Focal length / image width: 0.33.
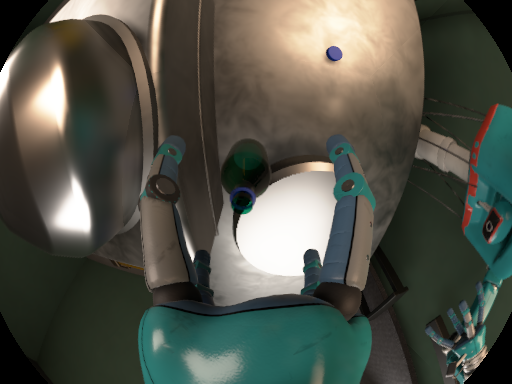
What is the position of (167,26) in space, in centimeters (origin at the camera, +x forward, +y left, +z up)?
(7.0, 6.6, 12.3)

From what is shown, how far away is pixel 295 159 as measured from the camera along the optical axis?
28.5cm

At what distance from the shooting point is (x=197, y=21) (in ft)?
0.374

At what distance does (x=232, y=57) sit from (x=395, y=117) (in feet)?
1.128

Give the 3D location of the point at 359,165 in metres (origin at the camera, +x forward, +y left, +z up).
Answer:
(0.068, -0.048, 0.012)

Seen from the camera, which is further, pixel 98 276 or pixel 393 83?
pixel 98 276

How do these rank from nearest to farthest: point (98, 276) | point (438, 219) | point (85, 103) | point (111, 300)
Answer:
point (85, 103), point (438, 219), point (111, 300), point (98, 276)

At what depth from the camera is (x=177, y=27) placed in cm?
8.3

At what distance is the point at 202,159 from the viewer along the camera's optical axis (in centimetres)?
19.6

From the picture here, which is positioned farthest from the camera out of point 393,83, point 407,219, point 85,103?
point 407,219

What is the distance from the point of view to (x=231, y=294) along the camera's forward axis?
1.843 ft

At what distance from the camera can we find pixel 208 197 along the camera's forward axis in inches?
8.79

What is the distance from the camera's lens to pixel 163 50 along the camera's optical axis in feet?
0.259

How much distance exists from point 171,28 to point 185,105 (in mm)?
74

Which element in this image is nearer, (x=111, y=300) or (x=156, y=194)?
(x=156, y=194)

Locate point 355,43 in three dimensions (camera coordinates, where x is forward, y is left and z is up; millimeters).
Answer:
(188, -182, 272)

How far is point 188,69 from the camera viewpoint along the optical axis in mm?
126

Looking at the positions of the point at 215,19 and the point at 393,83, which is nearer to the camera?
the point at 215,19

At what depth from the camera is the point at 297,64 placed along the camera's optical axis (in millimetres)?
222

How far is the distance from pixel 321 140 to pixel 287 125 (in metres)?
0.070

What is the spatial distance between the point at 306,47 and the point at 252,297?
2.477 ft

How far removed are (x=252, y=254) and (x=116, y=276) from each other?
3.138 meters

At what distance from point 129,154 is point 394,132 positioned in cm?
43.8
